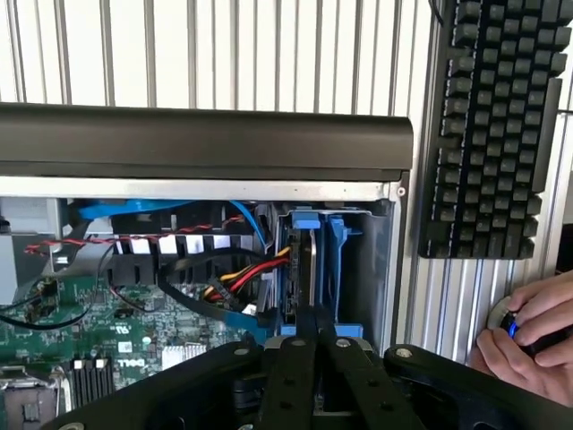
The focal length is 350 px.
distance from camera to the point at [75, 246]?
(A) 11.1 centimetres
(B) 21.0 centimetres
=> B
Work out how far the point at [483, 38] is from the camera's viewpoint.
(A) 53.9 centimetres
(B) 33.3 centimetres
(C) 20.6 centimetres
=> B
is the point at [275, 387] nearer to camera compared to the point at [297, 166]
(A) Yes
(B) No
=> A
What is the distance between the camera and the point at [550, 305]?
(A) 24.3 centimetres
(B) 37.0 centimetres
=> B
